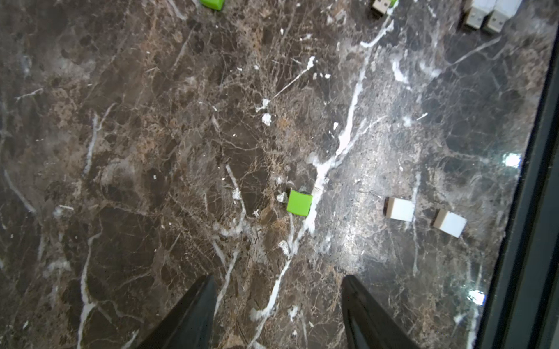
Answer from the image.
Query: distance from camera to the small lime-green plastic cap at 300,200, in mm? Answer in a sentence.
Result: The range from the camera to the small lime-green plastic cap at 300,200 is 158 mm.
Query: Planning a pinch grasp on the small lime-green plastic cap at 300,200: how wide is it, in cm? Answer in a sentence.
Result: Width-wise, the small lime-green plastic cap at 300,200 comes in at 1.8 cm.
